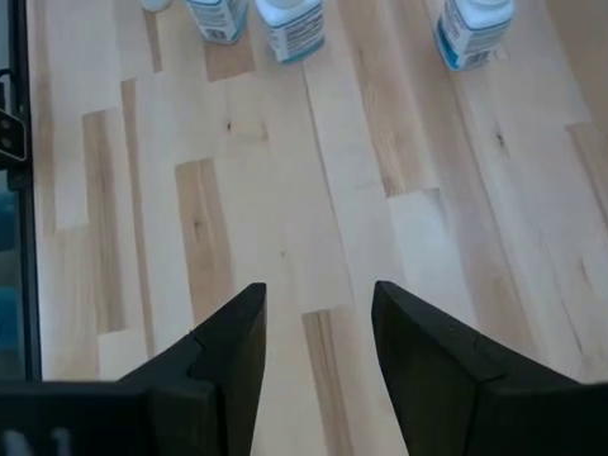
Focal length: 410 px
depth reading for the spot at pixel [274, 114]: 37.1 cm
depth of the spot at pixel [241, 416]: 7.4 cm
distance from camera to the spot at pixel [340, 269]: 33.7 cm
sensor-to-spot at pixel [134, 89] distance: 39.0 cm
the spot at pixel [348, 84] depth estimate: 37.1 cm
farthest of the spot at pixel [593, 224] and the spot at pixel [131, 134]: the spot at pixel [131, 134]
line length the spot at pixel [241, 416] to the spot at pixel [274, 114]: 32.8 cm
